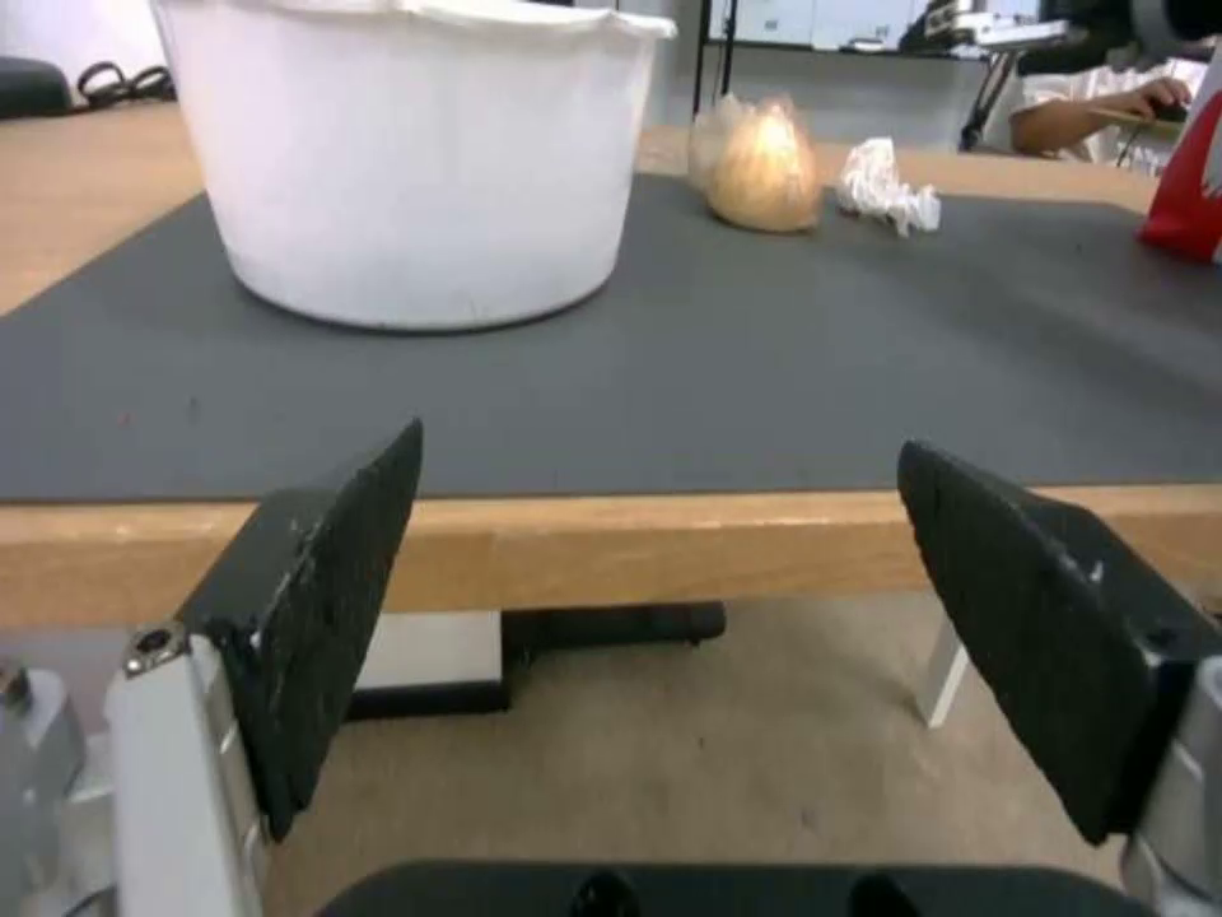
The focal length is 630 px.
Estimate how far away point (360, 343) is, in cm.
24.9
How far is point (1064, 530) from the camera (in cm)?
9.2
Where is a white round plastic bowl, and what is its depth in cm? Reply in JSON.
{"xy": [418, 163], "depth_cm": 22.2}
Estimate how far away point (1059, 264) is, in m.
0.414
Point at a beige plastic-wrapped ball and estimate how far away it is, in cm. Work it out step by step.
Pixel: (765, 180)
Opposite edges: (709, 180), (815, 162)
Size in pixels = √((815 - 709)² + (180 - 162)²) = 108 px
Actual size ≈ 7.2 cm
Depth = focal length × actual size / size in pixels = 630 × 7.2 / 108 = 42.0 cm
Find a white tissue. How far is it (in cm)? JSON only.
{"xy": [872, 189], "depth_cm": 46.2}
